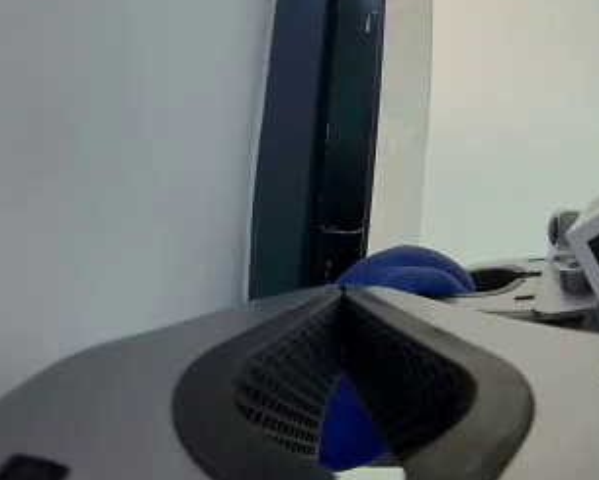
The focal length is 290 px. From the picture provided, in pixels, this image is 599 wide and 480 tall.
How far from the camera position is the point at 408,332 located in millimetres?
83

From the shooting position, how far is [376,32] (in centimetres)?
18.0

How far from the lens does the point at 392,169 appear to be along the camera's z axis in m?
0.285

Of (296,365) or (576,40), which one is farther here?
(576,40)

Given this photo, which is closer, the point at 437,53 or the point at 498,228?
the point at 437,53

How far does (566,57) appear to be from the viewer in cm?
22.1

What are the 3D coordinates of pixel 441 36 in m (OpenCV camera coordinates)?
(0.152, -0.211, 0.241)

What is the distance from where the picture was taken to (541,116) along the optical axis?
0.247 meters

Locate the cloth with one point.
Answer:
[406, 271]

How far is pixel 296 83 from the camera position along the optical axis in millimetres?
173

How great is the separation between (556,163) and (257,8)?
0.349 meters

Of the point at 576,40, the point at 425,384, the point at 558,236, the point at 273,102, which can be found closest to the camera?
the point at 425,384

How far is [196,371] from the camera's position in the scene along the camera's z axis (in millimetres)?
69

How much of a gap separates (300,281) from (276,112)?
4.54 inches

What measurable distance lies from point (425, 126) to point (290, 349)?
0.266 m

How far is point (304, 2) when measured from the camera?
15.8 centimetres

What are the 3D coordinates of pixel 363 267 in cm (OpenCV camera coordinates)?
(4.1, 1.9, 19.5)

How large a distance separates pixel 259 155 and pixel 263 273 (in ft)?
0.261
